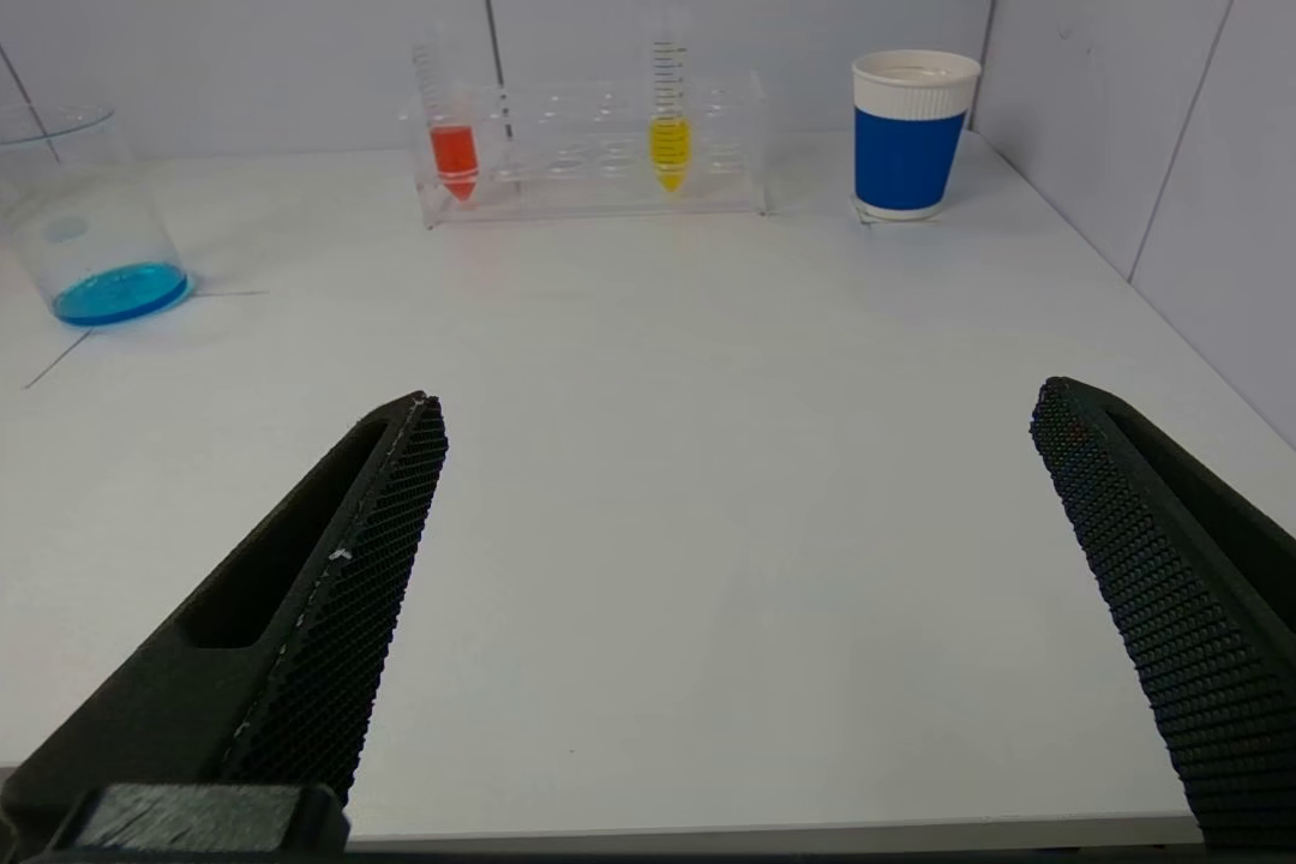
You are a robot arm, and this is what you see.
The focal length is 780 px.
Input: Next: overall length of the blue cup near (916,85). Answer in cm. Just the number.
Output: 11
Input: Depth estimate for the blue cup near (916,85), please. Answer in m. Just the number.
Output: 0.45
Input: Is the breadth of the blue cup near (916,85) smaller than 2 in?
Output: No.
